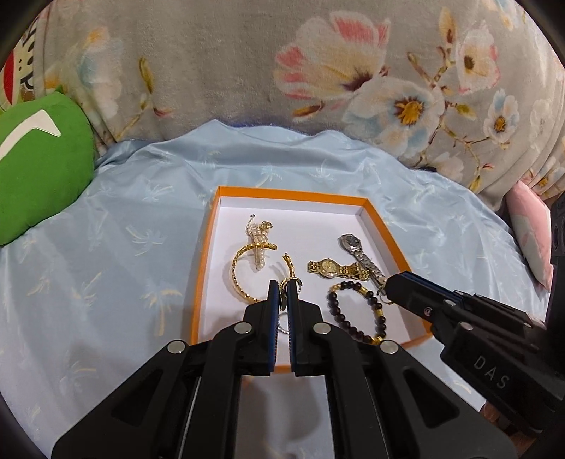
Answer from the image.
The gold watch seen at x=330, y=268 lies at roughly 8.7 inches from the camera.
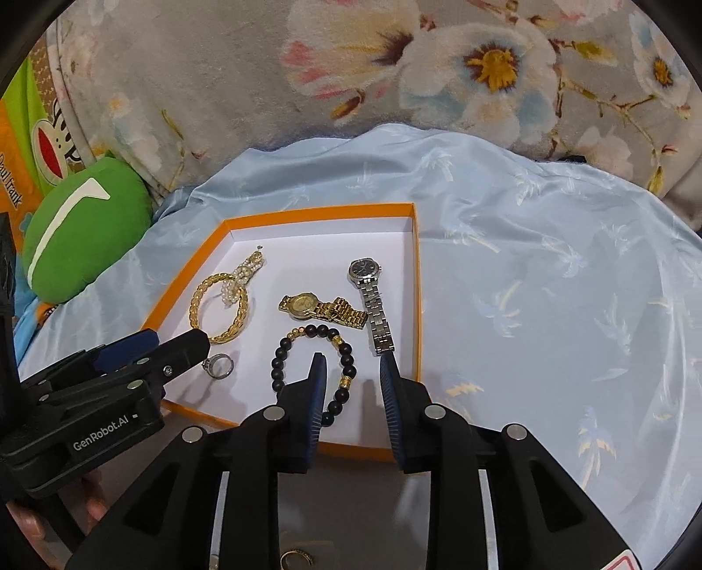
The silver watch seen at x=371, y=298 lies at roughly 7.5 inches from the camera.
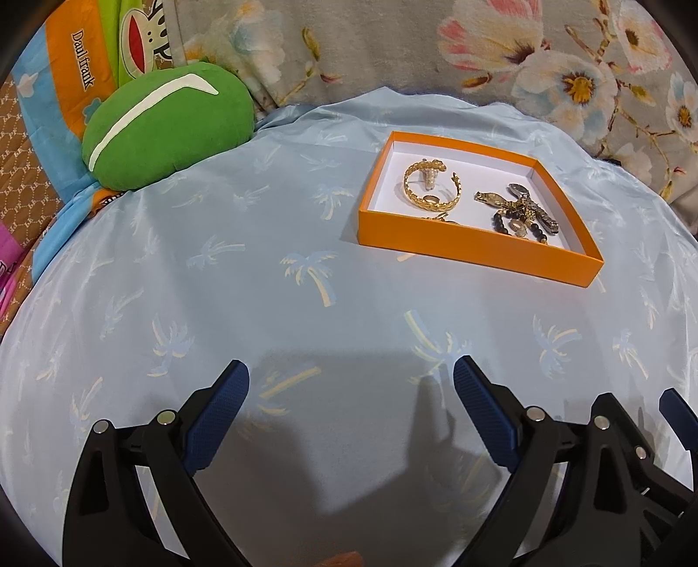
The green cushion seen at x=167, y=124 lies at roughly 12.3 inches from the camera.
